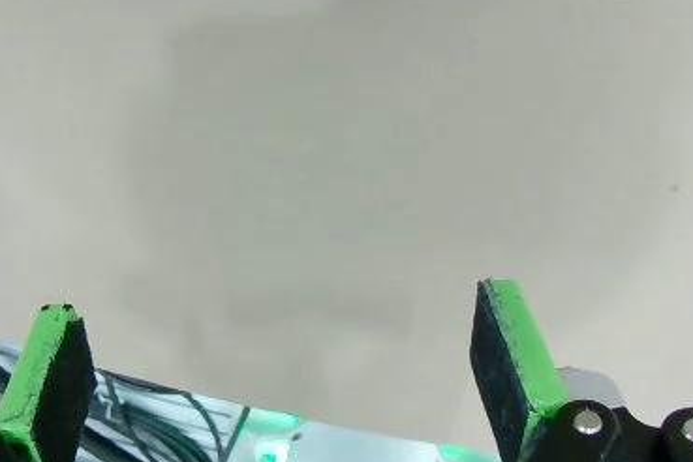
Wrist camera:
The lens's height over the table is 22.4cm.
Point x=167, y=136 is 0.0cm above the table.
